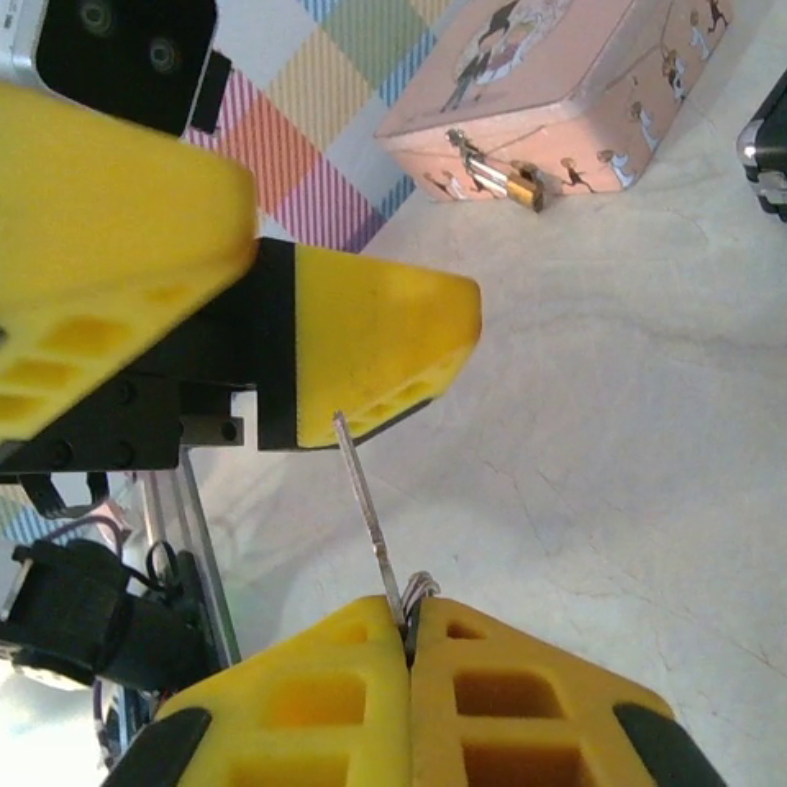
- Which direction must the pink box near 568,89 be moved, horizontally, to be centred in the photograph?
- left
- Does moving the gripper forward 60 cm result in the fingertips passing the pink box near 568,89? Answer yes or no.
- yes
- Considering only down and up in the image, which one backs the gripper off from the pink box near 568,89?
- down
